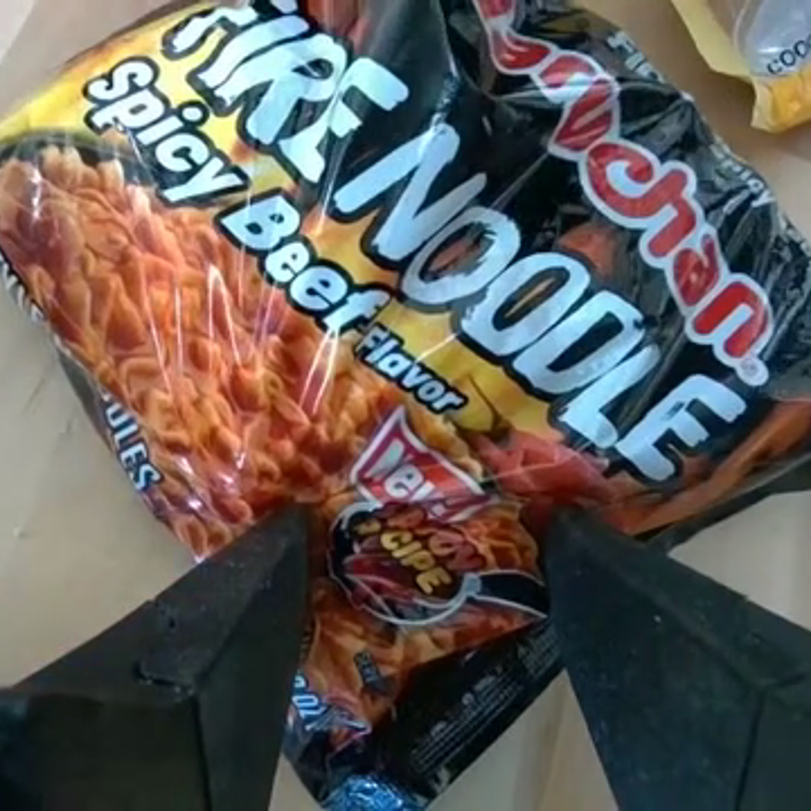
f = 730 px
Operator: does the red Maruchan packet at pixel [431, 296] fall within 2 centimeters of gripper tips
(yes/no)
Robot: no
